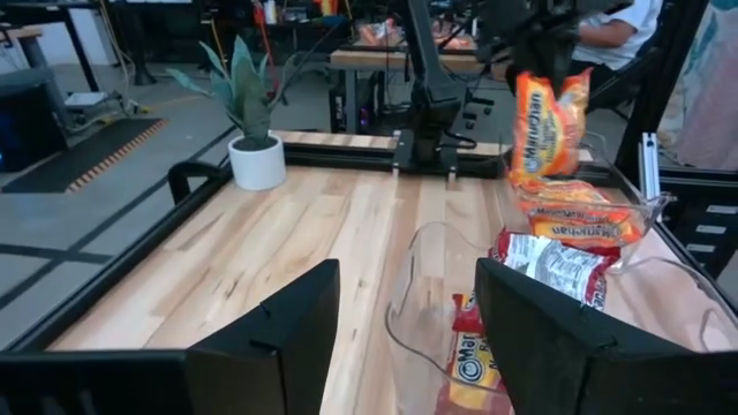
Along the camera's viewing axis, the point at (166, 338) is 41.1 centimetres out.
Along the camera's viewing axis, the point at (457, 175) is 75.2 centimetres out.
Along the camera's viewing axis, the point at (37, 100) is 293.1 centimetres out.
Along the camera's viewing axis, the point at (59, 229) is 211.9 centimetres out.
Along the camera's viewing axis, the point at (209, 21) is 442.9 centimetres out.
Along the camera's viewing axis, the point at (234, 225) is 60.6 centimetres out.
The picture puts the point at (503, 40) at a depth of 44.5 centimetres.
